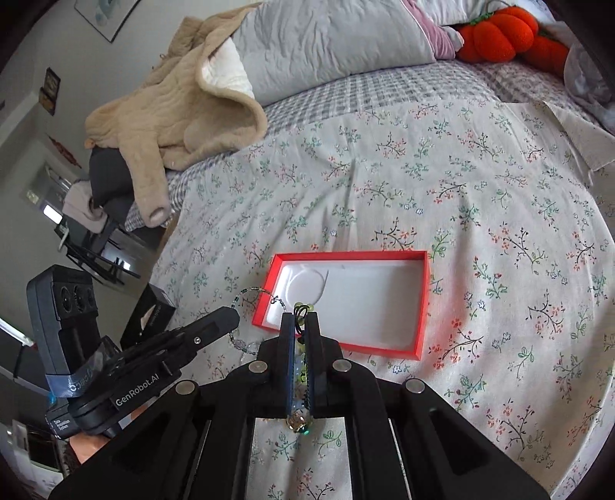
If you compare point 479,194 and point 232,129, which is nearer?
point 479,194

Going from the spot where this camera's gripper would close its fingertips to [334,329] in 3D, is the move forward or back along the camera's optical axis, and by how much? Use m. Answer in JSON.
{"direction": "forward", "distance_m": 0.098}

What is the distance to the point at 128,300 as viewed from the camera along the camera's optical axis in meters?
1.791

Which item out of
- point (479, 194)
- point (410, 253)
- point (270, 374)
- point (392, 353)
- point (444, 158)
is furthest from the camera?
point (444, 158)

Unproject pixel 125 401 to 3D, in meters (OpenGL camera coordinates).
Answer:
(-0.107, -0.086, -0.094)

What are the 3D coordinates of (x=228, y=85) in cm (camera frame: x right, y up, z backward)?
(-21.3, 51.4, -53.1)

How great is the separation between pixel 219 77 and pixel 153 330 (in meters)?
0.754

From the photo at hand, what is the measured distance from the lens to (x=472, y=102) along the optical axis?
0.273m

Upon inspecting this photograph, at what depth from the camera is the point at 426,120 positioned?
0.321m

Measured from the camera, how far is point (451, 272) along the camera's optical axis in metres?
0.223

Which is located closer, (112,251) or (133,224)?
(133,224)

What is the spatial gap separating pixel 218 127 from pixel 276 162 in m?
0.415

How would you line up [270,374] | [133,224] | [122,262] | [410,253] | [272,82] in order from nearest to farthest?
[270,374] → [410,253] → [272,82] → [133,224] → [122,262]

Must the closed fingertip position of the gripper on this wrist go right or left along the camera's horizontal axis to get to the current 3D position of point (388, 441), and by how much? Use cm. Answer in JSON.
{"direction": "right", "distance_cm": 2.1}

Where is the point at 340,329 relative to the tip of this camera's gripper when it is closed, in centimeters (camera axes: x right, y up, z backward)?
(3.8, -3.2, -9.4)

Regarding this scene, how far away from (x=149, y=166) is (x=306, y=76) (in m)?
0.744

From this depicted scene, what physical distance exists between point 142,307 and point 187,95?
0.881 meters

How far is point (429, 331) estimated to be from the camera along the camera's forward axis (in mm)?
211

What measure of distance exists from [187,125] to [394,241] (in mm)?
979

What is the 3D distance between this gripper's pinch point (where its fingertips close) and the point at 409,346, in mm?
107

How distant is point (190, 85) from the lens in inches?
28.24

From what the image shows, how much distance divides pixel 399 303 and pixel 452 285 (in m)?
0.076

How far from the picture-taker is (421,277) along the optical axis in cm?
19.7

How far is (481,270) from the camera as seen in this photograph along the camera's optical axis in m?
0.200

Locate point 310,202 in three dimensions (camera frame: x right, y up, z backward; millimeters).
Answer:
(16, 99, -399)

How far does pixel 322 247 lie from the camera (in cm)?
33.4

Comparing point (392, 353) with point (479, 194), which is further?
point (479, 194)
